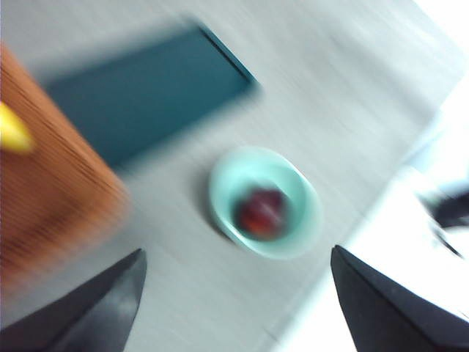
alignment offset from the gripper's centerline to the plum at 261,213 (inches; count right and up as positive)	[0.9, -3.7]
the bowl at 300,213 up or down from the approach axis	down
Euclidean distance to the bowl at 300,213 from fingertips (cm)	28.7
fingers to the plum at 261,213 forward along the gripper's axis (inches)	8.7
